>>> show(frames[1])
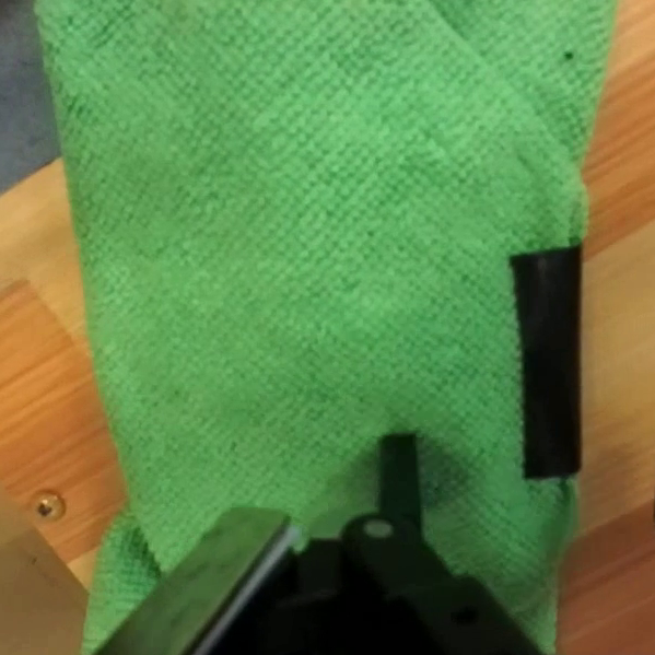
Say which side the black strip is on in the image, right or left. right
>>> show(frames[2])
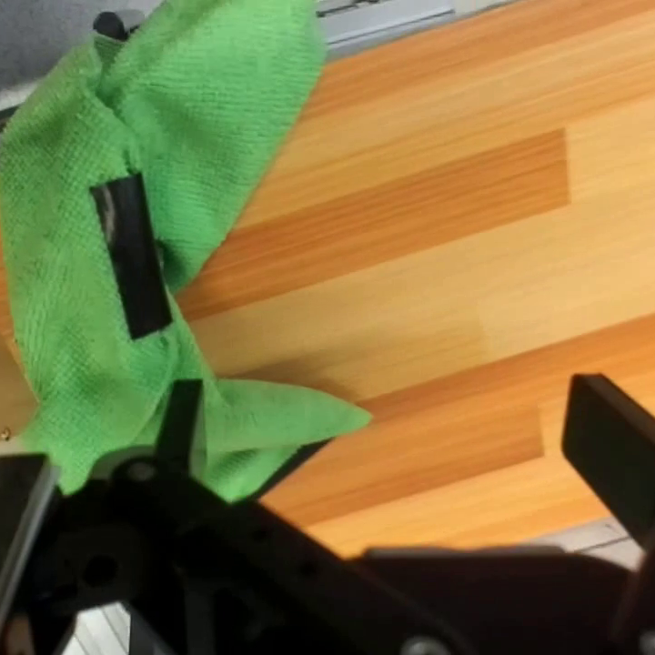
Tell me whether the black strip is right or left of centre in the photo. left
